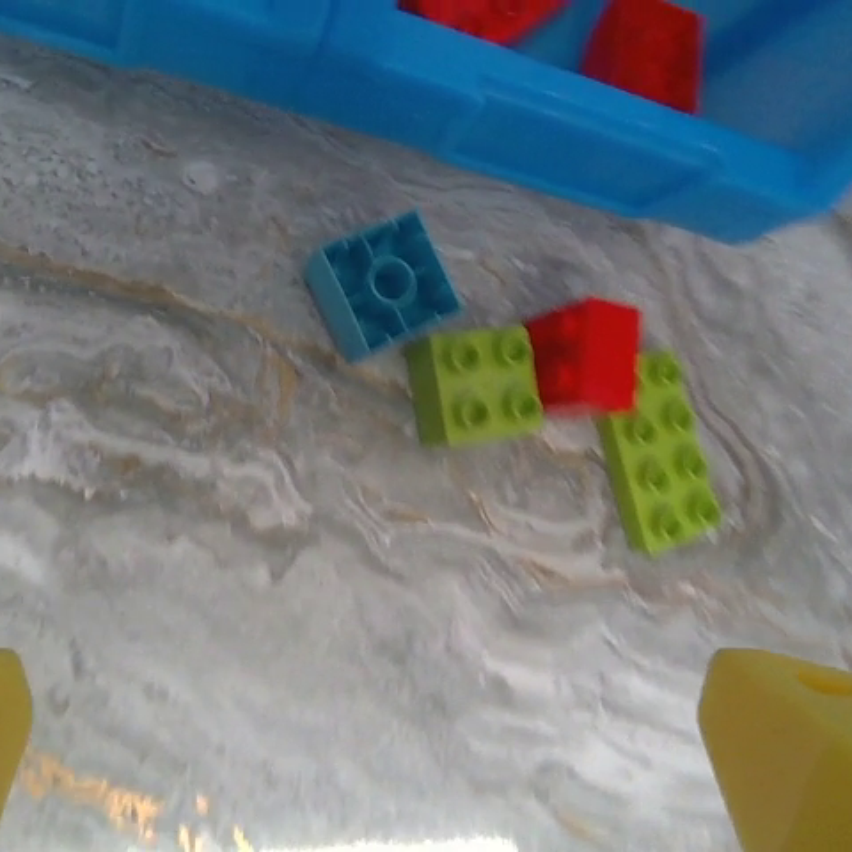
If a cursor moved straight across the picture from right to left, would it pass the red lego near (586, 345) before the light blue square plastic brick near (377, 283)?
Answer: Yes.
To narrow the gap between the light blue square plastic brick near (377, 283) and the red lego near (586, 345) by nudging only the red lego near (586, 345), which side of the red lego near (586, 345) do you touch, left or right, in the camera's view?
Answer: Right.
